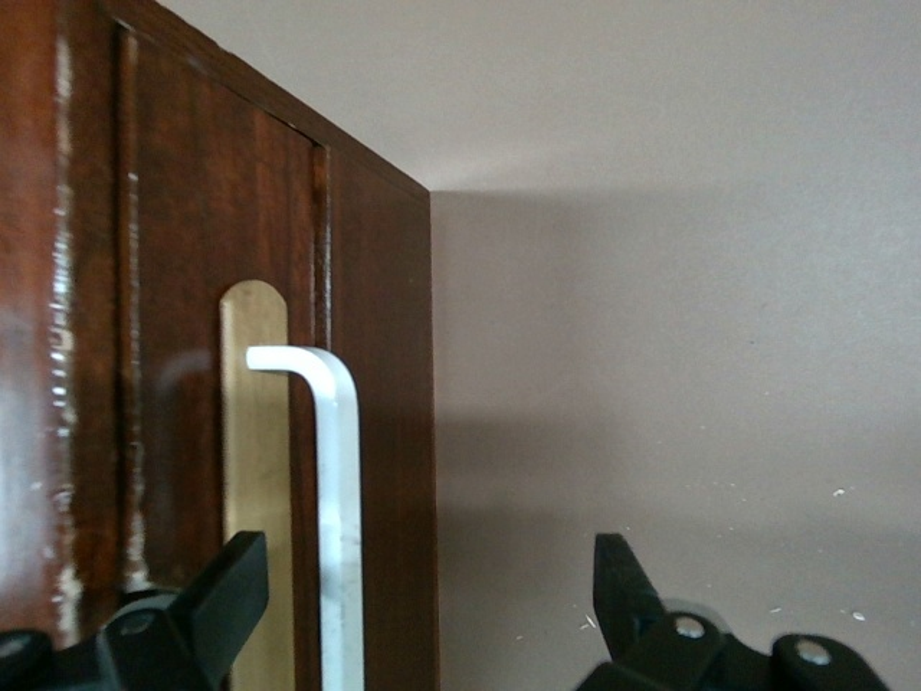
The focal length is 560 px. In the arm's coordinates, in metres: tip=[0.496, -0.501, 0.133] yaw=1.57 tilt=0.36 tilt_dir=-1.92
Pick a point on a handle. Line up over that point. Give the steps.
Handle: at (327, 375)
Where the gripper would land: (533, 475)
Offset right in the picture ≈ -0.027 m
Offset up in the picture ≈ 0.056 m
Picture right, in the arm's axes = (cos(yaw), sin(yaw)) = (cos(1.57), sin(1.57)) = (0.001, 1.000)
Picture up, in the arm's axes = (-sin(yaw), cos(yaw)) = (-1.000, 0.001)
Move = offset right × picture right + offset up × picture up = -0.027 × (0.001, 1.000) + 0.056 × (-1.000, 0.001) = (-0.056, -0.027) m
Target = tip + move = (0.496, -0.501) + (-0.056, -0.027) = (0.440, -0.528) m
Distance to move = √((-0.056)² + (-0.027)²) = 0.062 m
Already lined up (within 0.02 m)? 0.062 ≥ 0.02, so no
